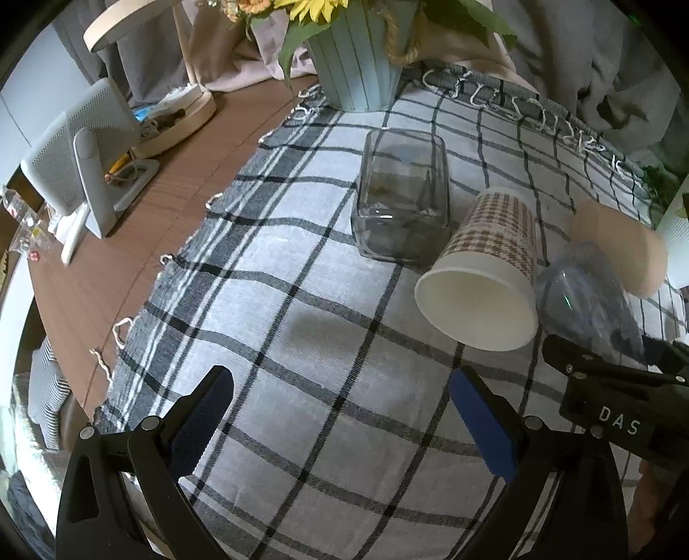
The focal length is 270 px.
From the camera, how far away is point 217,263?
201mm

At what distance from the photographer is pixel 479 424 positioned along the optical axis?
0.256 ft

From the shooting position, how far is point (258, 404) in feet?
0.510

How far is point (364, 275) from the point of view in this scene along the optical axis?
0.187 meters

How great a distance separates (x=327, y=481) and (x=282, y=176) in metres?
0.257

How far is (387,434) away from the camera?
0.142m

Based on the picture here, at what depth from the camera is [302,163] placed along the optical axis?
9.59 inches

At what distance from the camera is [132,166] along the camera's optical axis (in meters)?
0.300

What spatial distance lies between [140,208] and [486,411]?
1.294 ft

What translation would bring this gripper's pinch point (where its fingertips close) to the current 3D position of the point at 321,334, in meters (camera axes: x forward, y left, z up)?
(0.042, 0.013, 0.008)

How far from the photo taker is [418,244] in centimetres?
16.7

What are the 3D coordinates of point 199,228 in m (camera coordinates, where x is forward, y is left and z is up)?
(0.224, 0.137, 0.062)

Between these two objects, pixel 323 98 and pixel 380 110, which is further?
pixel 323 98

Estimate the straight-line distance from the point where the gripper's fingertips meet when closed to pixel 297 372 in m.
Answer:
0.045

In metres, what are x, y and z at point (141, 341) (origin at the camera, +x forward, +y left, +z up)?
(0.180, 0.175, -0.043)

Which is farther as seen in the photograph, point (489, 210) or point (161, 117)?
point (161, 117)

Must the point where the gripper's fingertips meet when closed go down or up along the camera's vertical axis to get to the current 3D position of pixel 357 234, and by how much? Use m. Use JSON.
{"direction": "up", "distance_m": 0.072}

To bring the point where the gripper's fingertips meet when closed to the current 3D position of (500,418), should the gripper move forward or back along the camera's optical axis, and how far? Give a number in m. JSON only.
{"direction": "back", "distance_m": 0.063}

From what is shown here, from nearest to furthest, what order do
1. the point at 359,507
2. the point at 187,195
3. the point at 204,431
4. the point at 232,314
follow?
the point at 204,431 → the point at 359,507 → the point at 232,314 → the point at 187,195

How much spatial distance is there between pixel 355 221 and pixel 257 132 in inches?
9.76

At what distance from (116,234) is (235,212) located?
200mm

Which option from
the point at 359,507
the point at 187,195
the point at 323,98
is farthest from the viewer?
the point at 323,98

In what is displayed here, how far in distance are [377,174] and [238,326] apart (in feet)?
0.469

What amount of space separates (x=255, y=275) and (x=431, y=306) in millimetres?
129

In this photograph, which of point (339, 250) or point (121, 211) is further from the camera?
point (121, 211)

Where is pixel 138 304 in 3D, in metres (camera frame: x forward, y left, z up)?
(0.200, 0.195, -0.011)

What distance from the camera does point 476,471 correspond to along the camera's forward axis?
12.5cm
